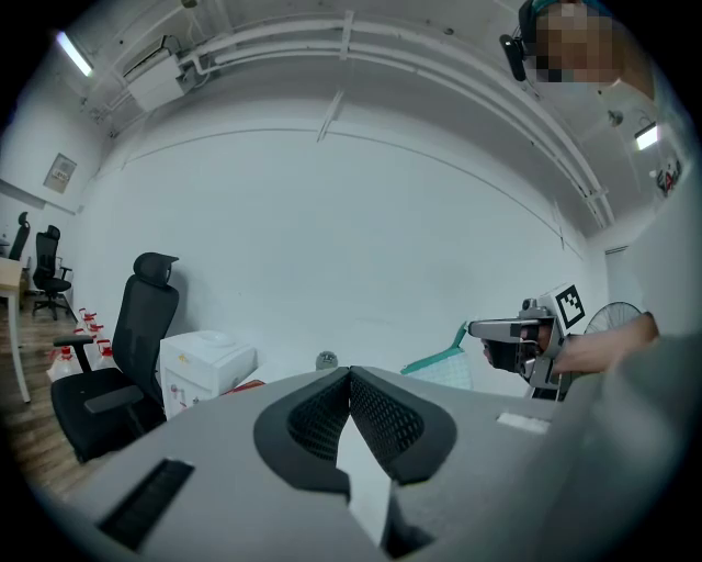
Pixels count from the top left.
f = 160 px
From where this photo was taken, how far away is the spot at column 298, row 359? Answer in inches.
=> Its depth is about 28.6 in.
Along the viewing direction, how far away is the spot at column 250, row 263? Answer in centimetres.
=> That's 76.0 cm.
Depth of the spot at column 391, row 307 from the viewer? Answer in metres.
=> I'd say 0.785 m.
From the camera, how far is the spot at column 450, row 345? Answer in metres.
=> 0.786 m.
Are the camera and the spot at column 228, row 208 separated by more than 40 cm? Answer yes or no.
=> Yes.
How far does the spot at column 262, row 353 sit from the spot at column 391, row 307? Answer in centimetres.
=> roughly 66.6 cm
